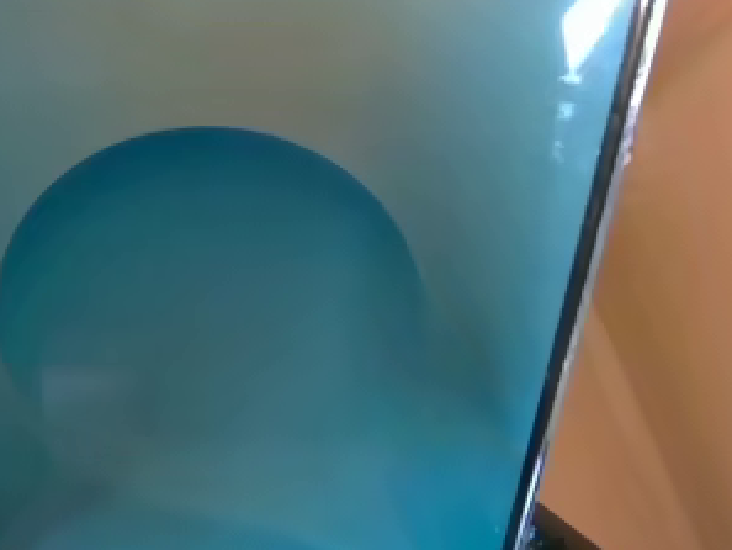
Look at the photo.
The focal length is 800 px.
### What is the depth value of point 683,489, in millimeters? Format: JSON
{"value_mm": 993}

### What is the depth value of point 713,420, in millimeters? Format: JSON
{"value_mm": 866}

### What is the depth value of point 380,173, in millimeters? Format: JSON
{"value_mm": 72}

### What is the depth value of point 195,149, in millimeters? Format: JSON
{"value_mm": 69}

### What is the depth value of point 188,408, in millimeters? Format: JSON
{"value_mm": 80}

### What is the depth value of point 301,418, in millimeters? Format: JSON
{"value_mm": 82}

